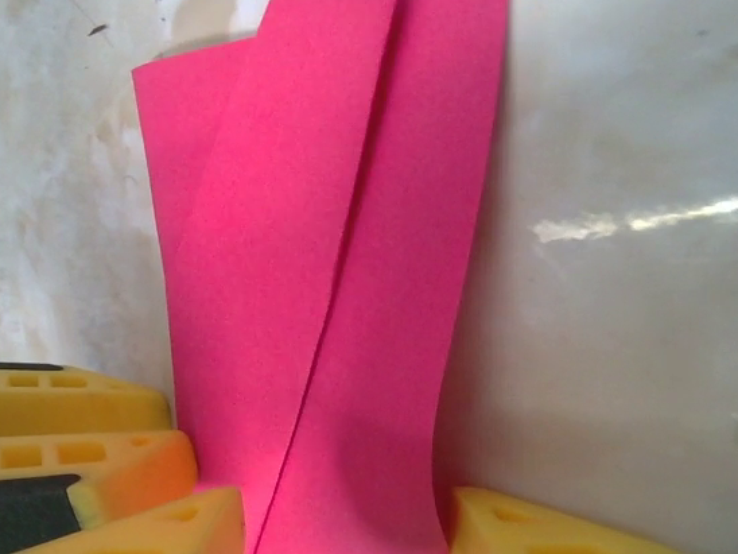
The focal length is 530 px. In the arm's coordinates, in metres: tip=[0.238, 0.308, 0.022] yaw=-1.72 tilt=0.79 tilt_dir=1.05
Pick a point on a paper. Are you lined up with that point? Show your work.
Paper: pixel (350, 549)
Going straight down, the gripper lands at: (376, 494)
Error right in the image ~ -0.006 m
Error up in the image ~ -0.015 m
Image right, in the arm's axes = (cos(yaw), sin(yaw)) = (cos(-1.72), sin(-1.72)) = (-0.149, -0.989)
Image up, in the arm's axes = (-sin(yaw), cos(yaw)) = (0.989, -0.149)
Move = error right * image right + error up * image up = -0.006 * (-0.149, -0.989) + (-0.015) * (0.989, -0.149) = (-0.014, 0.008) m
New position = tip + move = (0.238, 0.308) + (-0.014, 0.008) = (0.224, 0.316) m
Length of the move = sqrt((-0.014)**2 + 0.008**2) = 0.016 m
Lined up (within 0.02 m)? 0.016 < 0.02, so yes
